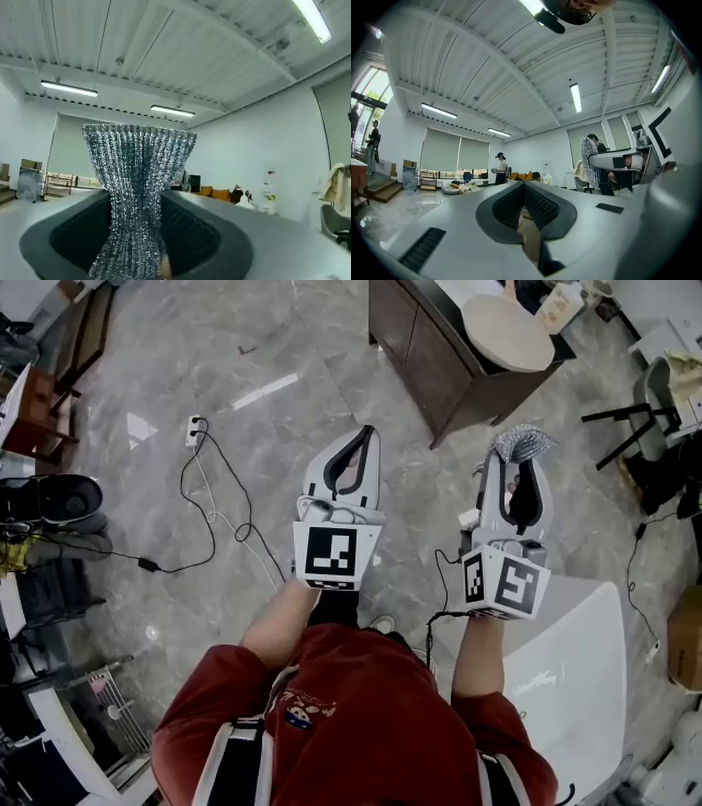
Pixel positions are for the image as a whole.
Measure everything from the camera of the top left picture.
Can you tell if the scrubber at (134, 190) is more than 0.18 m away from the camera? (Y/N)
N
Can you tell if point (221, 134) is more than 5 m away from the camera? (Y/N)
N
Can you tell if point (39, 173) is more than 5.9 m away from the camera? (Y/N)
N
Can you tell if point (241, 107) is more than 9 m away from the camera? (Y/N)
N
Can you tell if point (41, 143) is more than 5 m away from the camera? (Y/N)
N
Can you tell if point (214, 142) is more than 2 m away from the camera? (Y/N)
Y
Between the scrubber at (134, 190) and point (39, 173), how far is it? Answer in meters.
4.23
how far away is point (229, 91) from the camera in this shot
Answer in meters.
3.29
